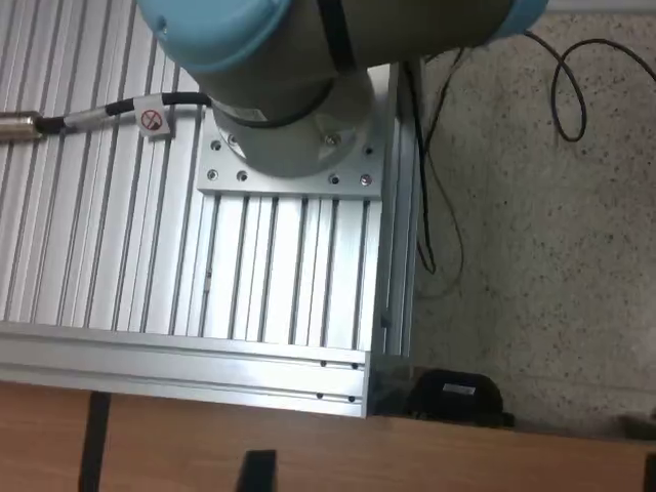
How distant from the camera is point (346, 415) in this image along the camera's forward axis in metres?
0.563

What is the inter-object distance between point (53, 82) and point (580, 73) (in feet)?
3.588

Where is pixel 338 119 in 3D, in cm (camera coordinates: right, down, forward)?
(1.0, -11.1, 54.1)

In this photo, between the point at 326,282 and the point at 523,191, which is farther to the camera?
the point at 523,191

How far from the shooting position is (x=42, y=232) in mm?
653

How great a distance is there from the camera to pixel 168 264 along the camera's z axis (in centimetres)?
61.6

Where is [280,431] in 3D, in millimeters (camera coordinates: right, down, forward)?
(-46, 182, 626)

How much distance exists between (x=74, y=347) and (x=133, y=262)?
0.099m

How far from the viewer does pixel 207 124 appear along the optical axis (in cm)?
61.4

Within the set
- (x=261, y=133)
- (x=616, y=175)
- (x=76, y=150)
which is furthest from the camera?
(x=616, y=175)

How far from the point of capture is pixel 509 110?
1.375m

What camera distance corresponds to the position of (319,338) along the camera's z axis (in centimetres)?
57.8

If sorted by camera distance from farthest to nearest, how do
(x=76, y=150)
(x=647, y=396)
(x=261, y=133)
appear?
(x=647, y=396), (x=76, y=150), (x=261, y=133)

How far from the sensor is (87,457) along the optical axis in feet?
2.079

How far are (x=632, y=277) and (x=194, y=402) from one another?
968 millimetres

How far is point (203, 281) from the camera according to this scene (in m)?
0.605

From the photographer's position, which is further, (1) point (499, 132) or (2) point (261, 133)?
(1) point (499, 132)

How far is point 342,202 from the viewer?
59.8 cm

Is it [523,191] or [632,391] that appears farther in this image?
[523,191]

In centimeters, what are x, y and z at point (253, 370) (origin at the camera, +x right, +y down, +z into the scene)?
(-6.8, 11.3, 57.9)

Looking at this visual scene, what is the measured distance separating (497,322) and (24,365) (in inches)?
36.44

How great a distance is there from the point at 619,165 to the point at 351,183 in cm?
93.7

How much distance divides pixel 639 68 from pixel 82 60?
1.141 metres
